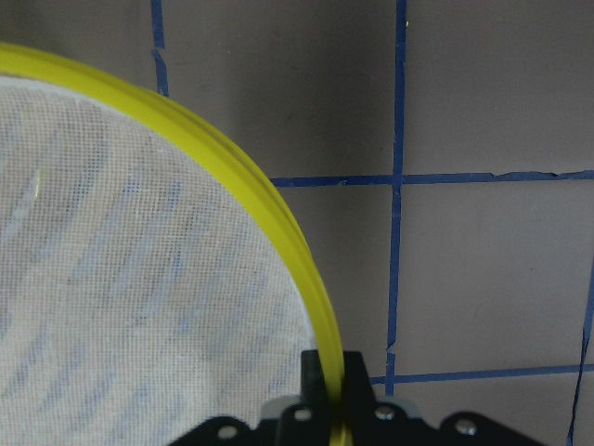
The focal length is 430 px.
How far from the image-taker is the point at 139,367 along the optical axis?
0.524ft

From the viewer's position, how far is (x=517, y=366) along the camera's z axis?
51.9 cm

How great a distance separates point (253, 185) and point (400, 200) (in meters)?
0.364

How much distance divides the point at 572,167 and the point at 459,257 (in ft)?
0.506

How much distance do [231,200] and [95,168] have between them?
45 millimetres

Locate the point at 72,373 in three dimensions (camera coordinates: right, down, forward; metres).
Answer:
(-0.083, 0.055, 0.159)

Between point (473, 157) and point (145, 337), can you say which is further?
point (473, 157)

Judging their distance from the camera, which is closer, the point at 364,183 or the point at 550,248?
the point at 364,183

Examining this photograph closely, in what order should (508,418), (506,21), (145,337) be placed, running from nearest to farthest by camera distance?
(145,337), (506,21), (508,418)

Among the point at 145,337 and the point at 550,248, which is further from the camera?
the point at 550,248

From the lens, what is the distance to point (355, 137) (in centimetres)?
44.6

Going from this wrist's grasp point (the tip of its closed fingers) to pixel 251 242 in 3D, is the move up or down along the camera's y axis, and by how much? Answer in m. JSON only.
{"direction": "up", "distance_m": 0.051}

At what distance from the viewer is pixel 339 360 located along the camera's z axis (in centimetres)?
13.4

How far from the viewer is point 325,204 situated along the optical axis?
1.508ft

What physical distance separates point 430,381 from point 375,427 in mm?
452

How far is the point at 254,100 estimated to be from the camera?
0.431 meters

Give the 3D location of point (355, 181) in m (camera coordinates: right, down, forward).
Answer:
(0.060, -0.044, 0.455)

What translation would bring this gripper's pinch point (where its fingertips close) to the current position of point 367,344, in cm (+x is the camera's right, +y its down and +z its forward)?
(6.7, 8.2, 33.9)

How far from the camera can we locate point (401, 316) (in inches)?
19.46

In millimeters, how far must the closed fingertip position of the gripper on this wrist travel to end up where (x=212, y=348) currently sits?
45

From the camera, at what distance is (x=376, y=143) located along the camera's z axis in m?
0.448

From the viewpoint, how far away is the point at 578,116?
45.6 cm

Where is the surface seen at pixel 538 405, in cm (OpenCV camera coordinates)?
(29.8, 22.7, 53.4)

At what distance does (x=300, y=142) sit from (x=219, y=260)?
0.308 meters

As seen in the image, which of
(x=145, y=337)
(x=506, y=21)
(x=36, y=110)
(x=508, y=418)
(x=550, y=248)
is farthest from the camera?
(x=508, y=418)

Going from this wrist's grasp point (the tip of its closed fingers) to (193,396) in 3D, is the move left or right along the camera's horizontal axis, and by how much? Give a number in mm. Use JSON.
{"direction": "left", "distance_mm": 52}

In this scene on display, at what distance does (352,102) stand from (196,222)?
1.071 ft
